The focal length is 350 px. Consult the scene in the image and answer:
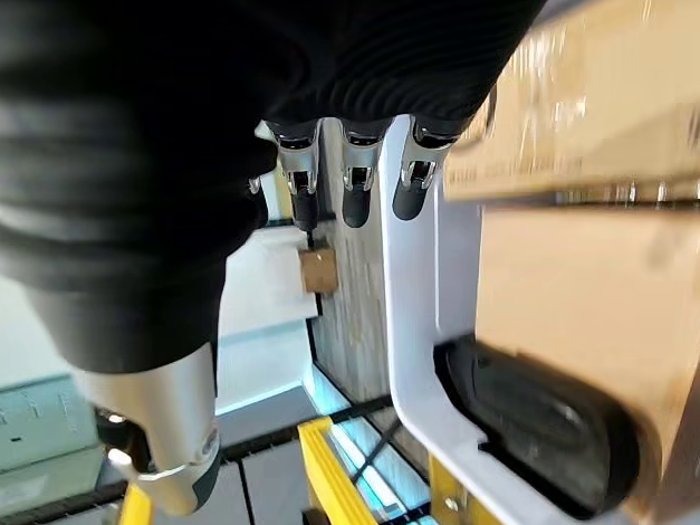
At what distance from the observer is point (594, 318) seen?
0.331 metres

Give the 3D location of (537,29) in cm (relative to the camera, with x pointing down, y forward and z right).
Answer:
(-19.3, 31.0, 15.6)

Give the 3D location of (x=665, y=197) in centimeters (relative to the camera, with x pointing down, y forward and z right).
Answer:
(-4.8, 27.3, 23.4)

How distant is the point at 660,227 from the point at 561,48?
0.526 feet

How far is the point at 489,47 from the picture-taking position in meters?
0.071

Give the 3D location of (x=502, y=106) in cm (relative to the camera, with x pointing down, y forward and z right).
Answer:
(-14.8, 35.1, 14.5)

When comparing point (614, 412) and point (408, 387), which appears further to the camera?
point (408, 387)

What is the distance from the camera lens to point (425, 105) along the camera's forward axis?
0.285 ft

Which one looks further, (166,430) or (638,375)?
(638,375)

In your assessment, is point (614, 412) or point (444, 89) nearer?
point (444, 89)

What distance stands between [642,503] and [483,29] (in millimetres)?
421

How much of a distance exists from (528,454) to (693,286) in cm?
23.9

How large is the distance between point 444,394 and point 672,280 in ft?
1.177

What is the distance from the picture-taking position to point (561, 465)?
350 mm

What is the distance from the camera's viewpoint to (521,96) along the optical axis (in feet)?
1.092

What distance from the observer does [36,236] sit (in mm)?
47

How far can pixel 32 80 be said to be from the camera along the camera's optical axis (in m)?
0.039

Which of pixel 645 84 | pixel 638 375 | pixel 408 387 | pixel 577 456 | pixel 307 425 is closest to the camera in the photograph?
pixel 645 84

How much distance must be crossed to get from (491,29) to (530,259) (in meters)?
0.366

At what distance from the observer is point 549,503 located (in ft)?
1.204

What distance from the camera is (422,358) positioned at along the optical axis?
0.566 m

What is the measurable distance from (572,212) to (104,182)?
1.258ft

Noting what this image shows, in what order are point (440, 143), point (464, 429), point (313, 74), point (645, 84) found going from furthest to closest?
point (464, 429)
point (645, 84)
point (440, 143)
point (313, 74)
